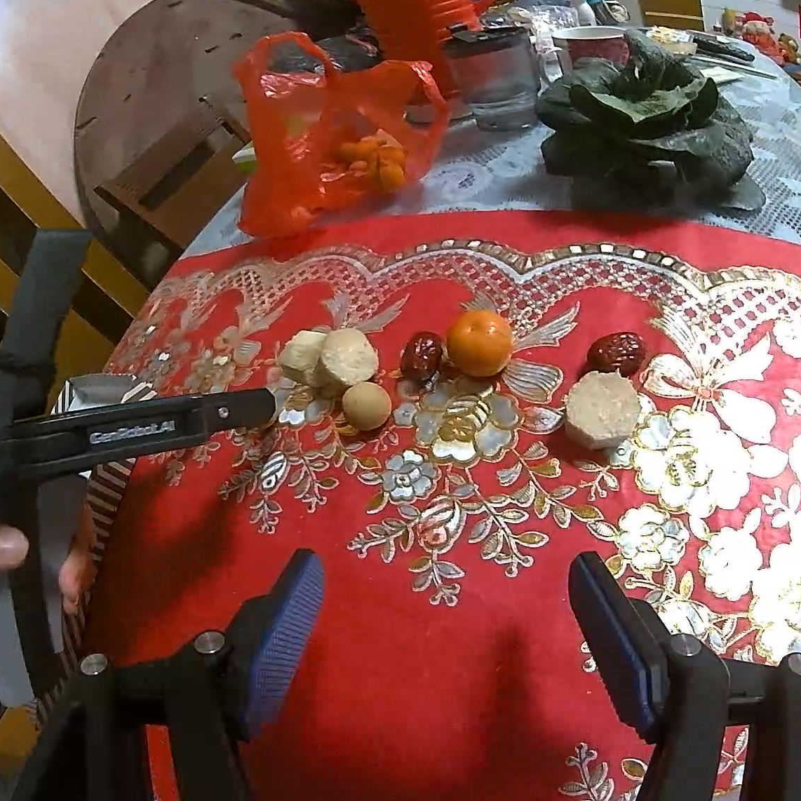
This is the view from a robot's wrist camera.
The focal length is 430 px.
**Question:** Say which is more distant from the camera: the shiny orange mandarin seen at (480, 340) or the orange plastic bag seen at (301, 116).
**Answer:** The orange plastic bag

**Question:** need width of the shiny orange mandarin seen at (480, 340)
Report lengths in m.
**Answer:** 0.03 m

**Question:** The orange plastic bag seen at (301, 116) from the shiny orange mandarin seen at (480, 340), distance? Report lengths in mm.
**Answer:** 228 mm

